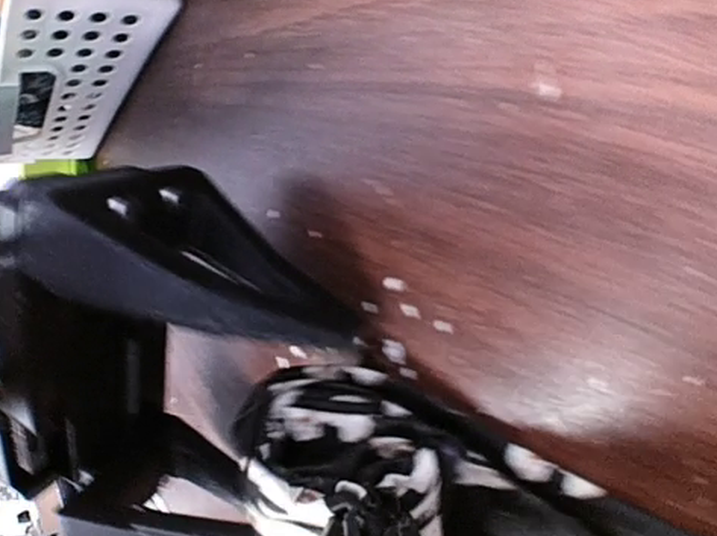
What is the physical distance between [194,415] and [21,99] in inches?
7.55

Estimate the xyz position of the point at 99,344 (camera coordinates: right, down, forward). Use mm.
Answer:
(-79, 24, 143)

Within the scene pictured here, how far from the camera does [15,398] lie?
0.379ft

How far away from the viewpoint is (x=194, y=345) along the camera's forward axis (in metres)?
0.215

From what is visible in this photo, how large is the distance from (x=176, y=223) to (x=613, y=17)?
118mm

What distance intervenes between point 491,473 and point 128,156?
0.268m

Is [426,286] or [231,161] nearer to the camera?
[426,286]

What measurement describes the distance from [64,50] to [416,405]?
22.7 centimetres

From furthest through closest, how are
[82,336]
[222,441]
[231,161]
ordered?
1. [222,441]
2. [231,161]
3. [82,336]

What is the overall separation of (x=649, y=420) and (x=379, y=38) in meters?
0.100

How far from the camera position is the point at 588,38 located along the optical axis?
0.076 meters

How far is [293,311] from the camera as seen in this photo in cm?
11.1

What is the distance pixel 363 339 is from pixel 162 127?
164 mm

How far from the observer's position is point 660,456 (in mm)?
70

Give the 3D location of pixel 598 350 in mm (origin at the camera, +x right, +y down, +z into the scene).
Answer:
(40, 14, 79)

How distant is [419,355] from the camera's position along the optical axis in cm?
11.1

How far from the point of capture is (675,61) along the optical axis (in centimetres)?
6.5

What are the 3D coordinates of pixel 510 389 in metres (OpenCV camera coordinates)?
(0.029, 0.023, 0.093)

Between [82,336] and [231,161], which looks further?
[231,161]

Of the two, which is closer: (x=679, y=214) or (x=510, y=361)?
(x=679, y=214)

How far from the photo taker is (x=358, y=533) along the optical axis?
82 mm

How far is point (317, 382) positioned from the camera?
4.59 inches

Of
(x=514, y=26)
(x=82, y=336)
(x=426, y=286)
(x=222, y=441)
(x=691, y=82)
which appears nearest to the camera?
(x=691, y=82)
